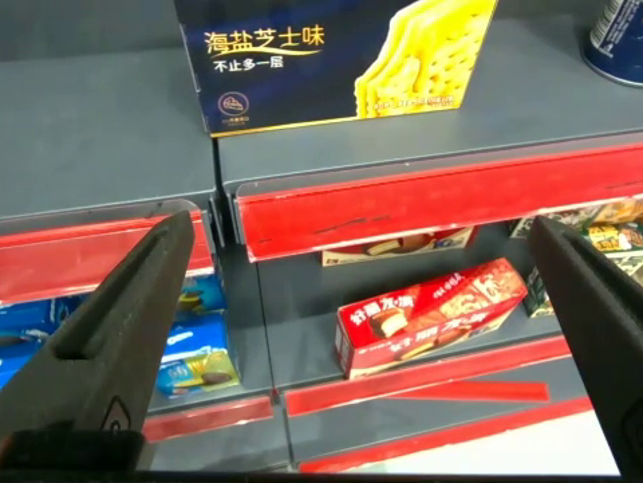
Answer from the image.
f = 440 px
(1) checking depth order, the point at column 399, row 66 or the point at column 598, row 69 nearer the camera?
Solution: the point at column 399, row 66
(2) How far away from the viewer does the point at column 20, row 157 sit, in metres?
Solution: 0.22 meters
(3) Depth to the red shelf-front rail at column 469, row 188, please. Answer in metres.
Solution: 0.24 meters
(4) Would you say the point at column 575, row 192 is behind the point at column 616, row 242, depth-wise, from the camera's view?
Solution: no
